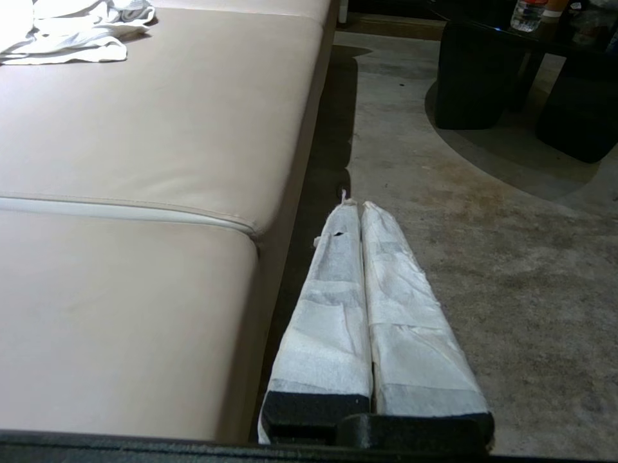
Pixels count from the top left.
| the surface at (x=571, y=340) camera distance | 0.862 meters. |
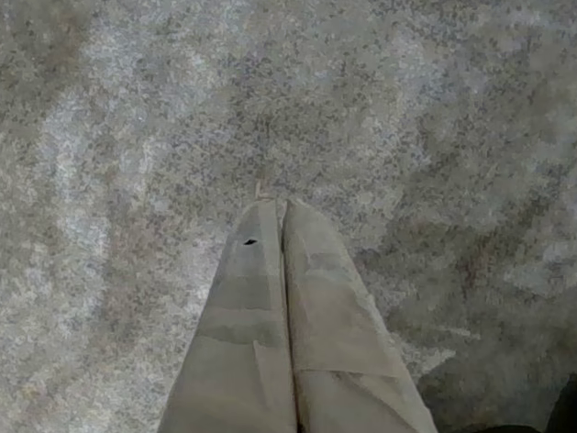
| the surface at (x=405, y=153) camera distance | 0.472 meters. |
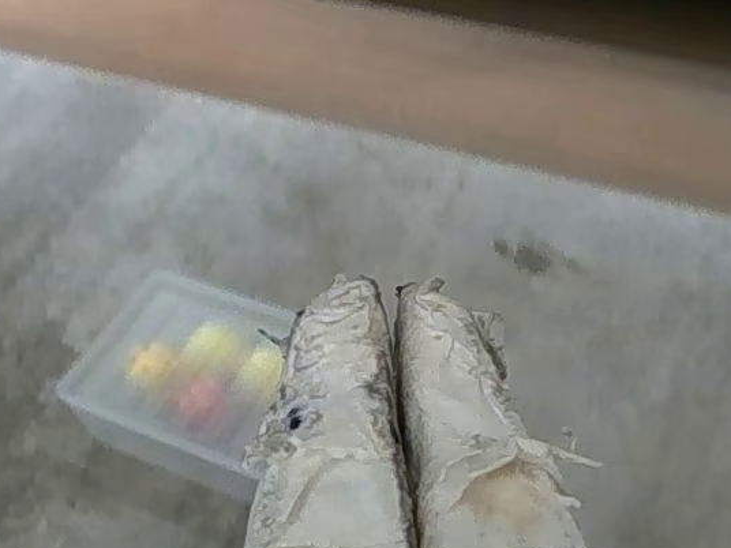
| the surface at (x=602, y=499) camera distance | 0.786 meters. |
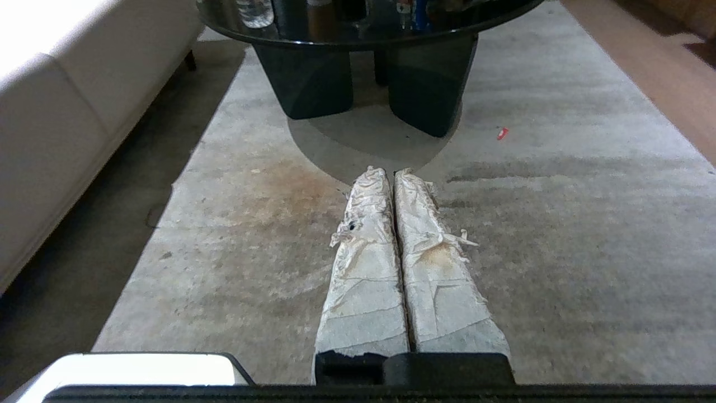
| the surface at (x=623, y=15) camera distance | 1.607 meters. |
